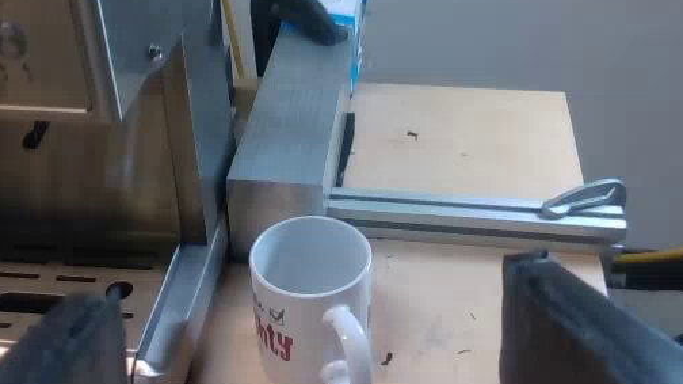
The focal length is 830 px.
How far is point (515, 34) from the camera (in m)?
1.395
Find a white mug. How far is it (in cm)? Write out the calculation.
Location: (311, 262)
Opposite edges: (256, 317), (368, 315)
Span in pixels = √((368 - 256)² + (317 - 315)²) = 112 px
Actual span ≈ 7.4 cm
Distance from the camera = focal length · actual span / span in pixels = 830 · 7.4 / 112 = 54.8 cm
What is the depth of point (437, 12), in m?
1.394
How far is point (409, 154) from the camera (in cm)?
79.5
